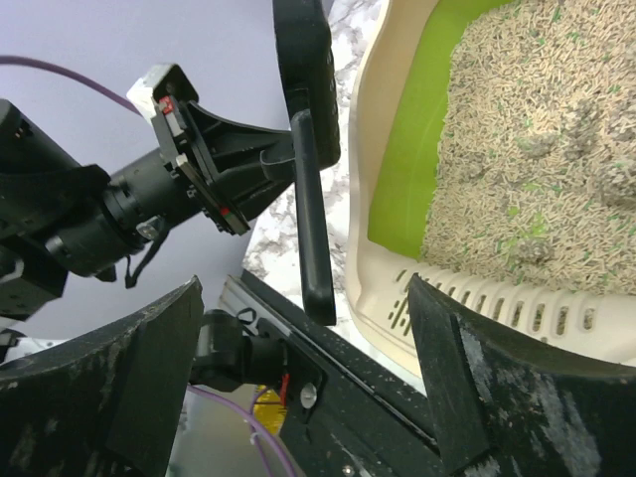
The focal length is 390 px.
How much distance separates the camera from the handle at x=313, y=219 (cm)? It's about 16.3cm away.
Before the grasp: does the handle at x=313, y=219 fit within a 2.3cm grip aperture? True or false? true
